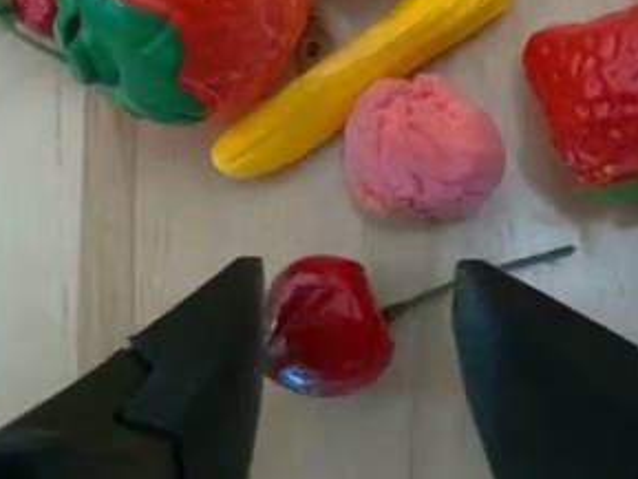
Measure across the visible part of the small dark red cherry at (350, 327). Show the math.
Actual size ≈ 2.1 cm
Edges: (335, 395), (364, 270)
Size in pixels = √((364 − 335)² + (395 − 270)²) = 128 px
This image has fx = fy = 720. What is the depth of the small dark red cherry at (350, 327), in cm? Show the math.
Depth = focal length × actual size ÷ size in pixels = 720 × 2.1 ÷ 128 = 11.8 cm
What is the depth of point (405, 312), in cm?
12.8
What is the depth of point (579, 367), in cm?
7.0
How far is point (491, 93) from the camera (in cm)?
13.3
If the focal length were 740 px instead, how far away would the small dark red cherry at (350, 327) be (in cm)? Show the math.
Depth = focal length × actual size ÷ size in pixels = 740 × 2.1 ÷ 128 = 12.1 cm
